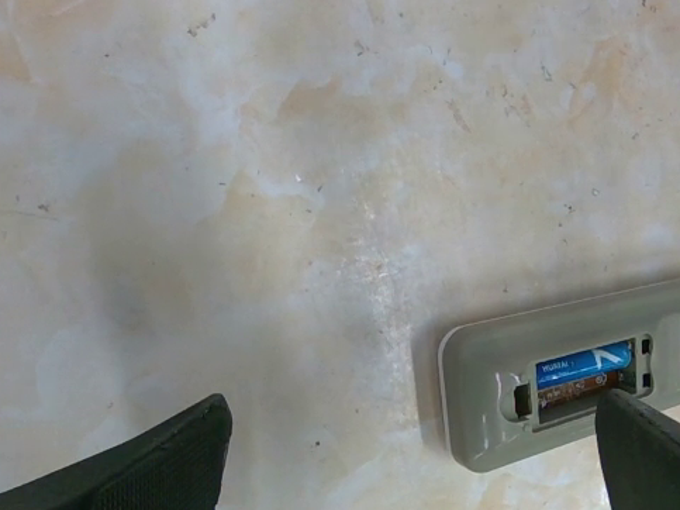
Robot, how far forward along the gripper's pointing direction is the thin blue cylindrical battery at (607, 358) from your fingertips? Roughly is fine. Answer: About 0.05 metres along the axis.
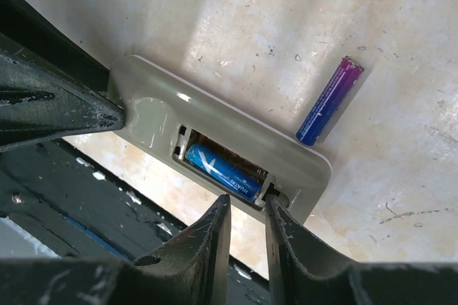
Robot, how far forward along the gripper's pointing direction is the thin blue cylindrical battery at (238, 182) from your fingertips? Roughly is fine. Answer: About 0.01 metres along the axis.
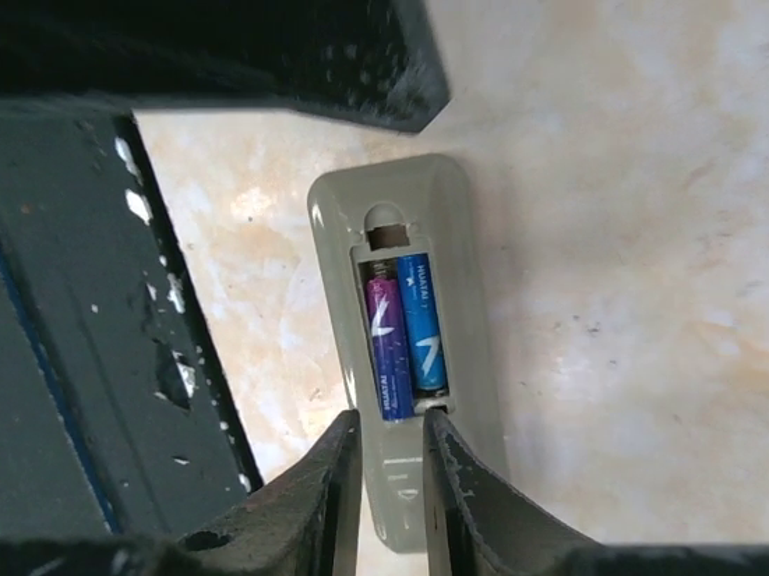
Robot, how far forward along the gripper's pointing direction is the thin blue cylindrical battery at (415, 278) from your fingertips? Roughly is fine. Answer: About 0.05 metres along the axis.
